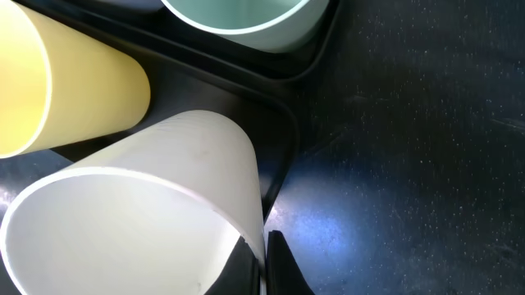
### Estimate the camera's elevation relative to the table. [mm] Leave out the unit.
168

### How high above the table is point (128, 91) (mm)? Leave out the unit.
26

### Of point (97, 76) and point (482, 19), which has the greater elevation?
point (97, 76)

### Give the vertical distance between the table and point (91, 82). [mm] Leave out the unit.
55

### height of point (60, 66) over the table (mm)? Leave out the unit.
73

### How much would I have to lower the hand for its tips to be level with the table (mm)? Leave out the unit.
77

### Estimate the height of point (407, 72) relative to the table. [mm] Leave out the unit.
0

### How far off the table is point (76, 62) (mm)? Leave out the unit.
63

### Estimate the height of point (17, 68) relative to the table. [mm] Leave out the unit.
50

